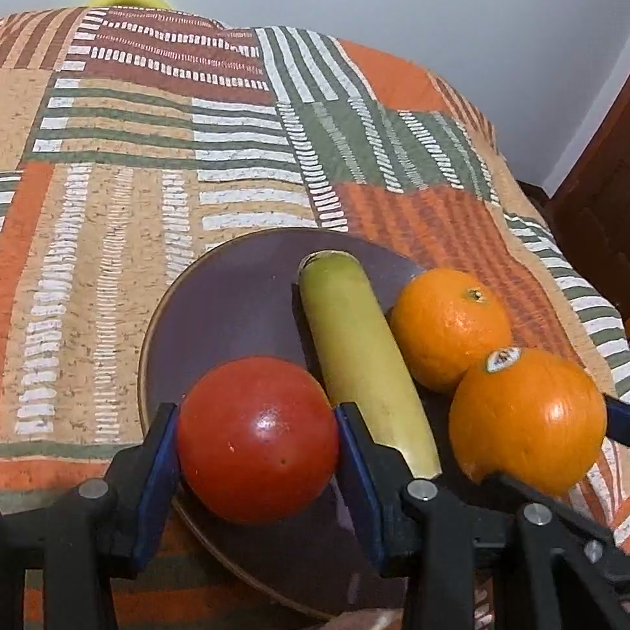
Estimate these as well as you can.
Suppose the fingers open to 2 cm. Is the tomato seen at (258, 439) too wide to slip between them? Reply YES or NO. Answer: YES.
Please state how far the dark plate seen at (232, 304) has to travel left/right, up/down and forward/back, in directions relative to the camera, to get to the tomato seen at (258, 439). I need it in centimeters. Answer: Right by 1.2 cm, down by 3.4 cm, back by 8.0 cm.
